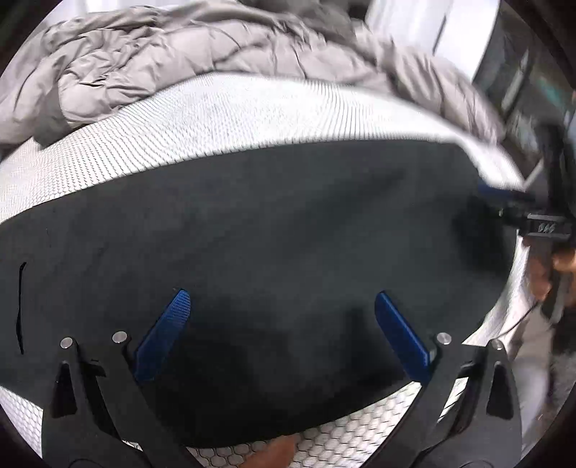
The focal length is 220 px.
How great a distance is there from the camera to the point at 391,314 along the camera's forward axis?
93 mm

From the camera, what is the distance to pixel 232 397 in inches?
4.14

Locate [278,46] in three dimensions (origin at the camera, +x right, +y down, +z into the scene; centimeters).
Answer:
(-0.7, -52.6, 47.2)

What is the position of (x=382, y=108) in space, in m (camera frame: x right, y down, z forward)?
(0.253, -0.307, 0.455)

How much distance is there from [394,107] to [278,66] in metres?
0.33

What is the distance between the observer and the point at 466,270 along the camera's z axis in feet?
0.59

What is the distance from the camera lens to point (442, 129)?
470 mm

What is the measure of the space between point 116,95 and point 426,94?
796mm

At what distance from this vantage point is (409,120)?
448 millimetres

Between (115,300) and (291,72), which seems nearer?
(115,300)

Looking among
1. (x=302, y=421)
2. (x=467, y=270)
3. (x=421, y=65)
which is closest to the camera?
(x=302, y=421)

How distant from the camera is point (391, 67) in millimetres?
468

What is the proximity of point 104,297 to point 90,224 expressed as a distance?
0.291ft

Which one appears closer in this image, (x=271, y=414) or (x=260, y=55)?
(x=271, y=414)

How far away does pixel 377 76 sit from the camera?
1.563 ft

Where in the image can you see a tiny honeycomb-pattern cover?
[223, 108]

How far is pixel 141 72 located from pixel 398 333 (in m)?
0.58

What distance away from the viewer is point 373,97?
0.49m
